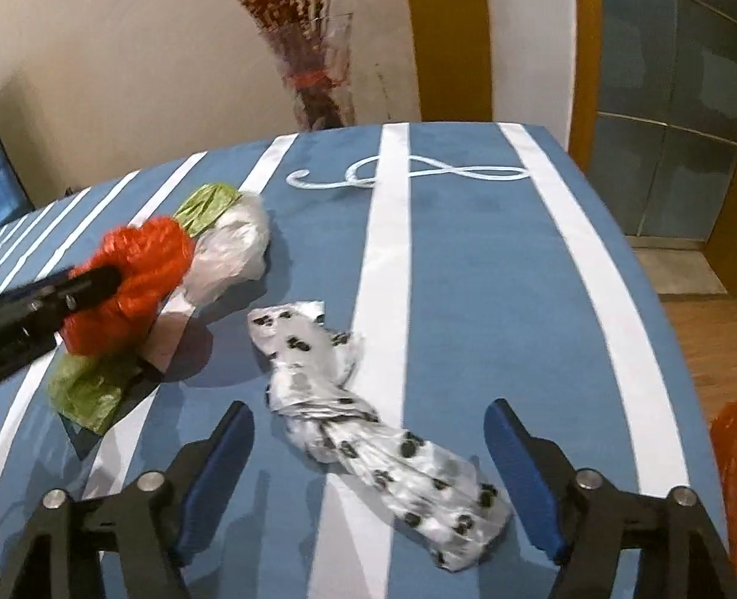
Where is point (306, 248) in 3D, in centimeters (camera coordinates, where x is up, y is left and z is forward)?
(3.5, 4.2, 24.4)

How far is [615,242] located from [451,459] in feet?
0.618

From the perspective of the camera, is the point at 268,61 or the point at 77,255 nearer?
the point at 77,255

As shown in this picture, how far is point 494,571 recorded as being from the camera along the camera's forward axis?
102 mm

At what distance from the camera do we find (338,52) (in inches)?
16.42

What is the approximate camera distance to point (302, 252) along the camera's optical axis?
0.796ft

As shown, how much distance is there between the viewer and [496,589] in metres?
0.097

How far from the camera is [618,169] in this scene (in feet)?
3.298

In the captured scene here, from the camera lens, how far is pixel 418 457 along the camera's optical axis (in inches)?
4.81

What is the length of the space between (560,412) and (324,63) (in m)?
0.485

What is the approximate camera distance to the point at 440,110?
0.719 metres

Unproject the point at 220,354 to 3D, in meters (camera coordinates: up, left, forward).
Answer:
(-0.030, 0.082, 0.192)

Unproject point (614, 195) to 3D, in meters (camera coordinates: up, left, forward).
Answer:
(0.385, -0.885, 1.083)

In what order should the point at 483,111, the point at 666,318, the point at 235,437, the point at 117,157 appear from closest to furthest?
the point at 235,437 → the point at 666,318 → the point at 483,111 → the point at 117,157

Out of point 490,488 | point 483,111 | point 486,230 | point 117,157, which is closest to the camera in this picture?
point 490,488

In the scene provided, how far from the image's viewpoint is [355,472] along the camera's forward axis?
123mm

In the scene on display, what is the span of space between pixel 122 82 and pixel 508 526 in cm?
106.6

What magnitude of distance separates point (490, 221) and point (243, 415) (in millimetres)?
202

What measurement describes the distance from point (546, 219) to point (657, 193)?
1291 millimetres

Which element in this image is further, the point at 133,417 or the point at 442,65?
the point at 442,65

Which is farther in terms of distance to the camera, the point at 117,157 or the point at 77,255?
the point at 117,157

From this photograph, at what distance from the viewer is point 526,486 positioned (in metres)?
0.077

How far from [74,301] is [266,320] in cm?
10.0
